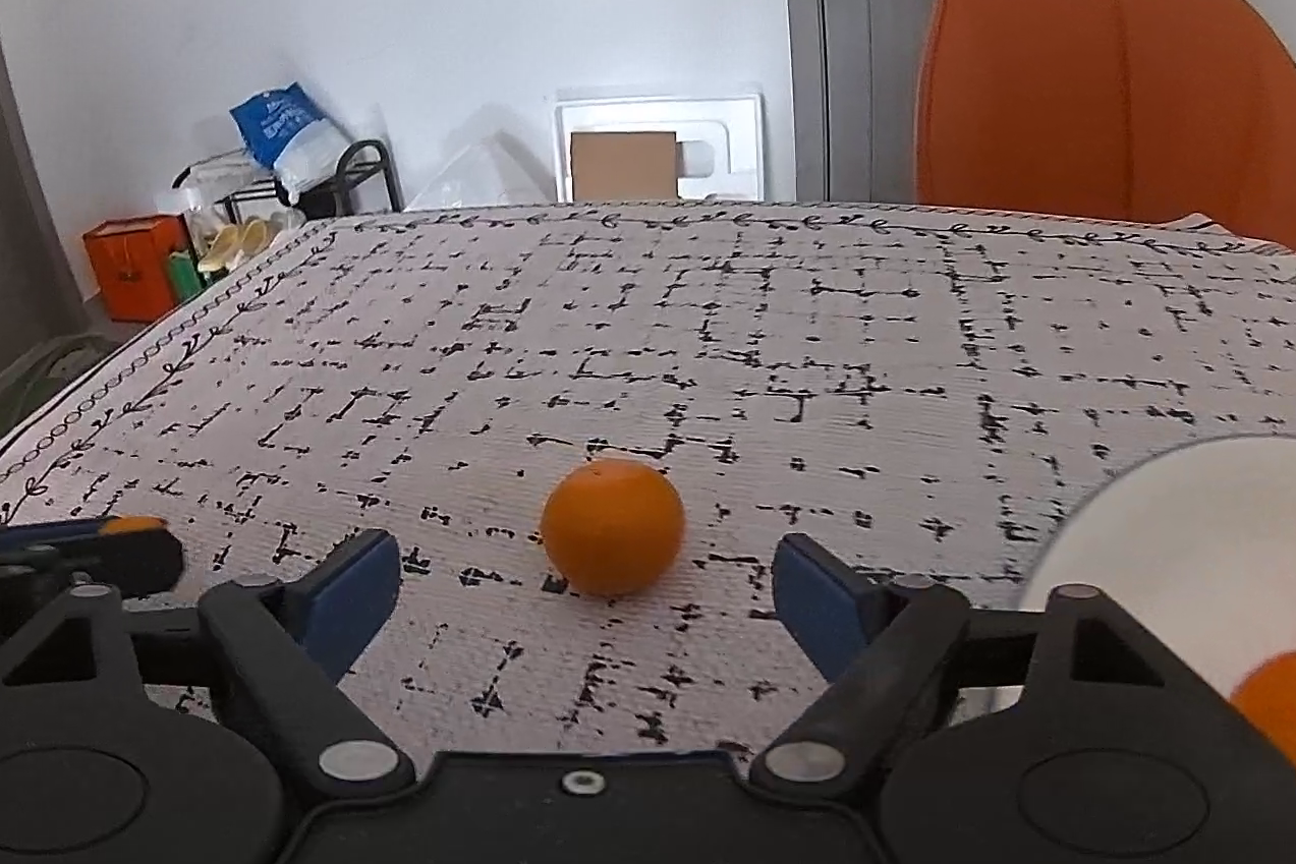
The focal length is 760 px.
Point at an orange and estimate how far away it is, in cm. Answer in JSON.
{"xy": [615, 522], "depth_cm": 19.1}
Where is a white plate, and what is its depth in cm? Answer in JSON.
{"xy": [1198, 550], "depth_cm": 14.2}
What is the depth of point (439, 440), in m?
0.268
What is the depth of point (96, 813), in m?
0.042
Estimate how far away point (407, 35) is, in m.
1.672
